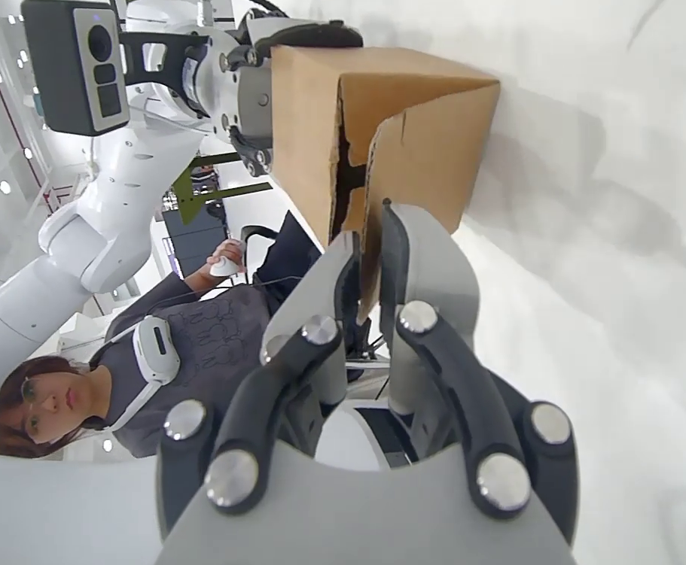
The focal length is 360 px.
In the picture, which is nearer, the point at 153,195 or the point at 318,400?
the point at 318,400

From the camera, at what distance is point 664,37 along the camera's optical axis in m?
0.08

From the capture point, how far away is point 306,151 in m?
0.17

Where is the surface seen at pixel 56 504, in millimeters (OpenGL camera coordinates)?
(-266, -206, -365)

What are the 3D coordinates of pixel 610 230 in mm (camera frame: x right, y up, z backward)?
(101, 19, -122)

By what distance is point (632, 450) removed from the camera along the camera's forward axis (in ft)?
0.49

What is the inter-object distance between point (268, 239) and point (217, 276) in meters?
0.18

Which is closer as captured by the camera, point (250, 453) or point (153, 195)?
point (250, 453)

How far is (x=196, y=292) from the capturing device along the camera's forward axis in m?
1.00

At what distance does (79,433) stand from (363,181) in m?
0.96

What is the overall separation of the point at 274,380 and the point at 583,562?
252mm

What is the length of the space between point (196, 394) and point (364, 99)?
0.88m

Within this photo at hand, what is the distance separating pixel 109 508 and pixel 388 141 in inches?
17.23

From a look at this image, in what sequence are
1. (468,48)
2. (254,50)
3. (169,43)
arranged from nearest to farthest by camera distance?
(468,48), (254,50), (169,43)

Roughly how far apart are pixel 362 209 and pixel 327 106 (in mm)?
47

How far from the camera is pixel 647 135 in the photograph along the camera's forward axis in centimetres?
9.7

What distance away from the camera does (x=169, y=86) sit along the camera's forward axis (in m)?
0.26

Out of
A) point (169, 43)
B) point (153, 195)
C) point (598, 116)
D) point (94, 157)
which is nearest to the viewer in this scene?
point (598, 116)

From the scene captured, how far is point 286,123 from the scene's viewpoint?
17.9 centimetres

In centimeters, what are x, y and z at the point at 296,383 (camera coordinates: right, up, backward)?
(-1.0, -2.0, -7.9)

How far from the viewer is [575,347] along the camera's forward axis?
0.524 feet

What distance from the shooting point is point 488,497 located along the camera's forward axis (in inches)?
2.17
